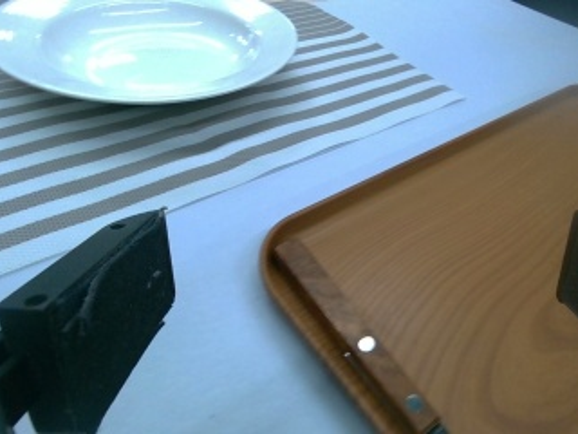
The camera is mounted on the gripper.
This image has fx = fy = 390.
Q: Tell me which of the spot at x=324, y=301 and the spot at x=546, y=64 sits nearer to the lens.
A: the spot at x=324, y=301
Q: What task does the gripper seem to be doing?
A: It seems to be reaching over a table set with dishware, perhaps to pick up or place something on the brown tray.
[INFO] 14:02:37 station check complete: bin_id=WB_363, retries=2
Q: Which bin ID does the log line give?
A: WB_363
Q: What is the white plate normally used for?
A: It is normally used for serving and eating food.
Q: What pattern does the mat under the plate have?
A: It has alternating white and grey-brown stripes.
